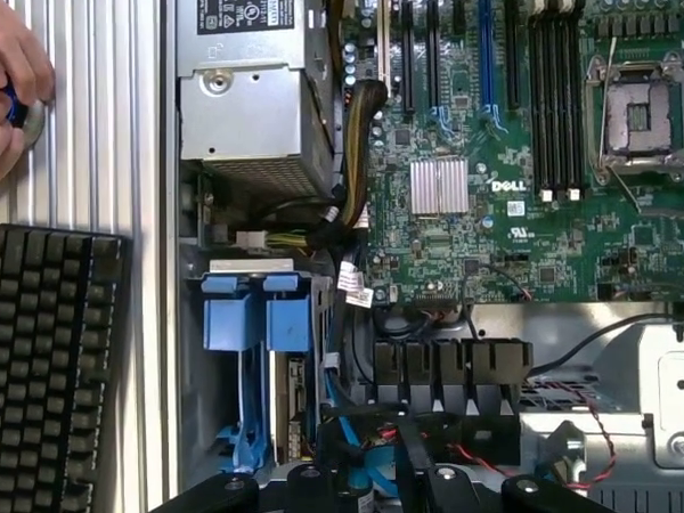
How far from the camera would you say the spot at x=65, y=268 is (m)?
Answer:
approximately 0.363 m
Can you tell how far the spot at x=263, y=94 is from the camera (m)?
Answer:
approximately 0.223 m
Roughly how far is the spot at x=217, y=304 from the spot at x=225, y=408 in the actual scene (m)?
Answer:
approximately 0.089 m
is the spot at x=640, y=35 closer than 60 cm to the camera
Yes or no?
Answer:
yes
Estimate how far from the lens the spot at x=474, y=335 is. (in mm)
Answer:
approximately 319 mm
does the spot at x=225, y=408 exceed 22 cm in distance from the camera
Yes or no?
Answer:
yes
